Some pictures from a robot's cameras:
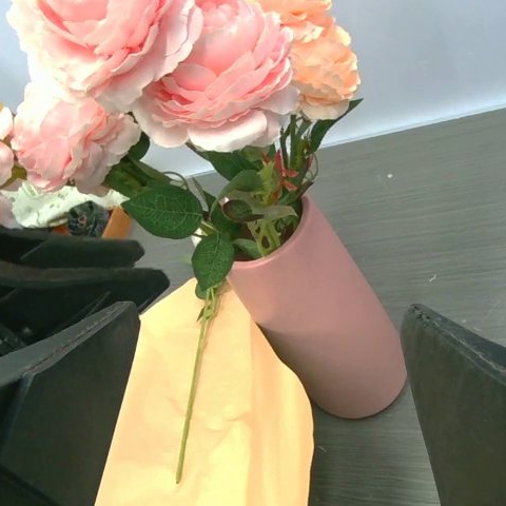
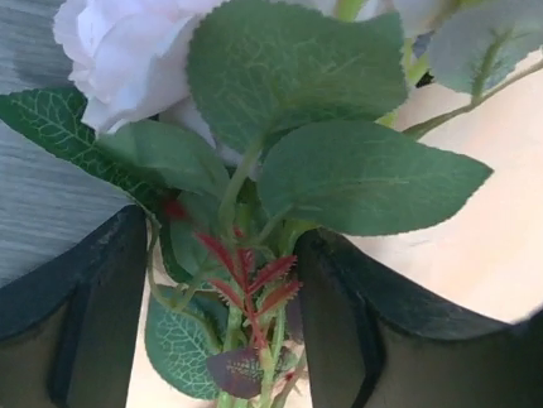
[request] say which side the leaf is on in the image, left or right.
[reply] Right.
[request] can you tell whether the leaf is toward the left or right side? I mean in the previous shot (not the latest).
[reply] Left.
